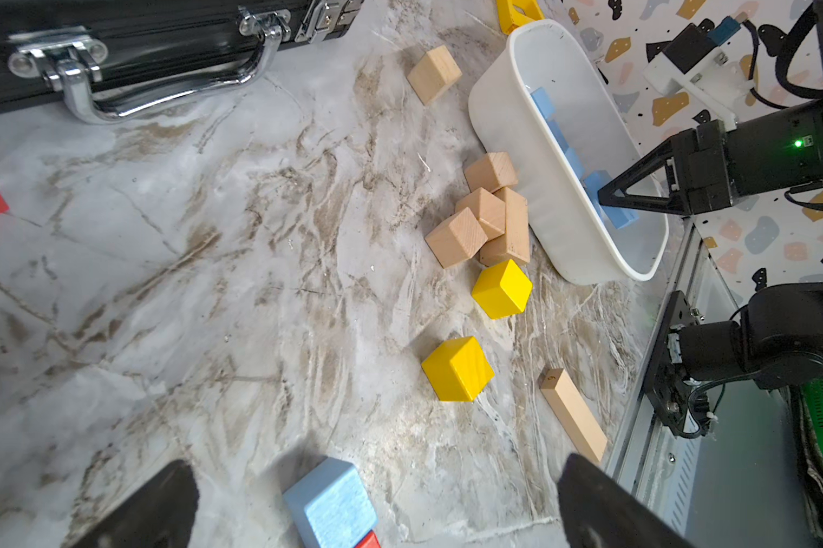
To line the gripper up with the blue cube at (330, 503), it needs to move 2.2 centimetres to the left.
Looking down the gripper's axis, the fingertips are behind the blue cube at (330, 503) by 4.2 centimetres.
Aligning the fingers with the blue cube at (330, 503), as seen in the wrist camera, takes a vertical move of 7.8 centimetres down.
